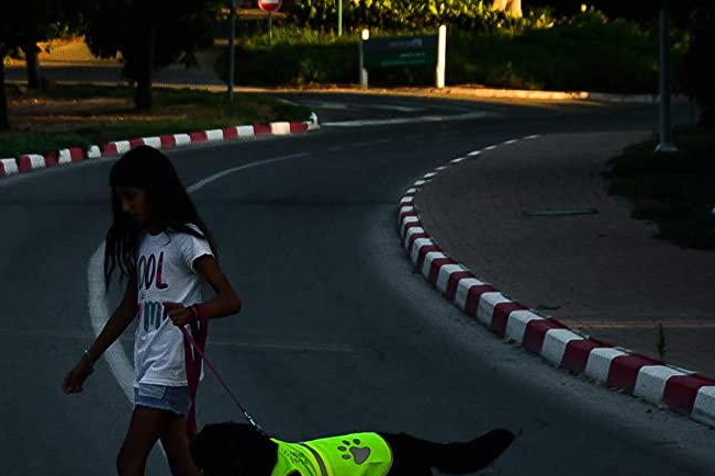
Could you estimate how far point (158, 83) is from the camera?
5749cm

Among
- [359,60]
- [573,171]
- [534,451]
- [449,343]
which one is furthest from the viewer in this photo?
[359,60]

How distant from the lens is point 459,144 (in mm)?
40188

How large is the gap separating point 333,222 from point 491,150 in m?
11.8

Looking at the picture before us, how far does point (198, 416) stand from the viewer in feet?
41.8

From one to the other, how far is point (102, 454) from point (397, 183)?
20.6 meters

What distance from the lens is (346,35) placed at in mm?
64632

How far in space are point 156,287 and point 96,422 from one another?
15.1 feet

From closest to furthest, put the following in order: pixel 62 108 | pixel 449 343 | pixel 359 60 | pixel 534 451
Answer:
pixel 534 451, pixel 449 343, pixel 62 108, pixel 359 60

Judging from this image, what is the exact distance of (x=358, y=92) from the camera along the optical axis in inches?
2233

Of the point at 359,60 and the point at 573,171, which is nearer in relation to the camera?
the point at 573,171

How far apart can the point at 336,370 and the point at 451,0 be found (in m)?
53.2

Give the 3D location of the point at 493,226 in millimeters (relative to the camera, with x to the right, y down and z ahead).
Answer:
(1493, -124, 24780)

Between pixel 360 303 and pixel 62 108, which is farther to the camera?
pixel 62 108

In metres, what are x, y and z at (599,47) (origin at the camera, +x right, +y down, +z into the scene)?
(6.59, -5.21, 62.14)

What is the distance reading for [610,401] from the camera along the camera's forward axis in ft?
44.8

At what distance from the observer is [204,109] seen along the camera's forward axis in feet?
156

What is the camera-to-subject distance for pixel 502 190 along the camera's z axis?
29676mm

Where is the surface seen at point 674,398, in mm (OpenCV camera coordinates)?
(1865, 950, 13301)

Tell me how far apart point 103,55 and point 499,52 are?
46.1 feet

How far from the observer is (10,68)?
2552 inches

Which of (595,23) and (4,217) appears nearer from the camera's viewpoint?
(4,217)

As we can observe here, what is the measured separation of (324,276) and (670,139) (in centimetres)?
1568
